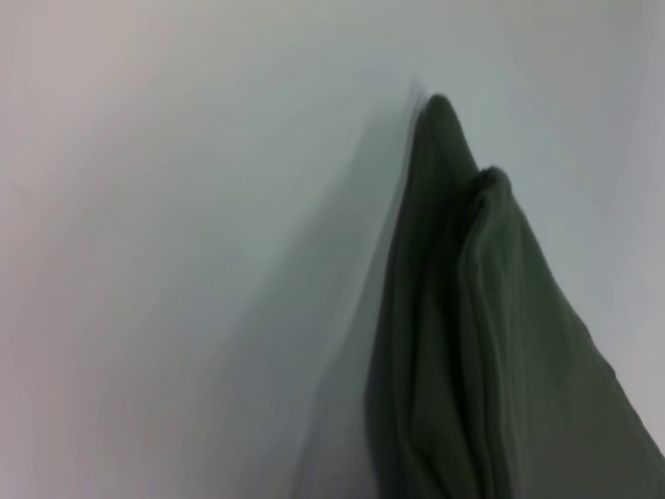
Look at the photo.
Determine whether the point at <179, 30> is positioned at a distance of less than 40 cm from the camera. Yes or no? Yes.
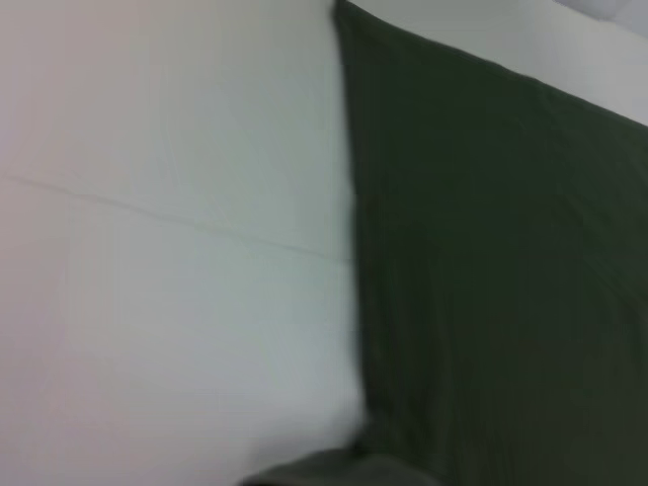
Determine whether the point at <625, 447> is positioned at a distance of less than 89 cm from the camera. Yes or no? Yes.
